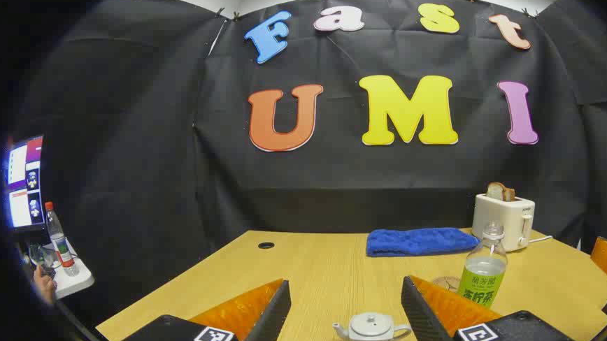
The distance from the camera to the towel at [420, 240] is 53.3 centimetres.
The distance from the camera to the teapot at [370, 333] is 18.4 centimetres.
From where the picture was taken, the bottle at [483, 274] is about 16.1 centimetres away.
